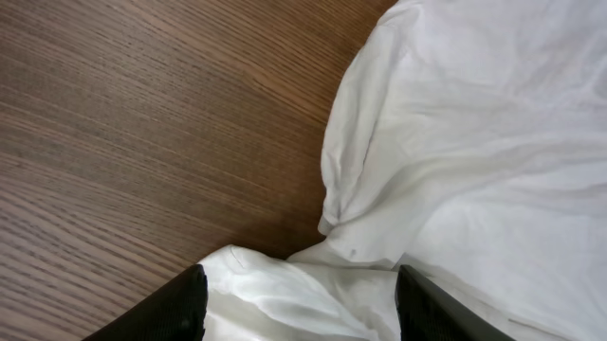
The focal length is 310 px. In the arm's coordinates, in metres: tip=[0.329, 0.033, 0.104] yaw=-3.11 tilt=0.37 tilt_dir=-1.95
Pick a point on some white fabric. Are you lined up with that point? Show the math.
White fabric: at (465, 150)
Spot straight below the gripper: (276, 199)
Error right in the picture ≈ 0.140 m
Error up in the picture ≈ 0.035 m
Picture right, in the arm's axes = (cos(yaw), sin(yaw)) = (cos(-3.11), sin(-3.11)) = (-1.000, -0.032)
Picture up, in the arm's axes = (-sin(yaw), cos(yaw)) = (0.032, -1.000)
Move = error right × picture right + error up × picture up = 0.140 × (-1.000, -0.032) + 0.035 × (0.032, -1.000) = (-0.139, -0.039) m
Target = tip + move = (0.329, 0.033) + (-0.139, -0.039) = (0.190, -0.006) m
Distance to move = √((-0.139)² + (-0.039)²) = 0.144 m
Lined up (within 0.02 m)? 0.144 ≥ 0.02, so no
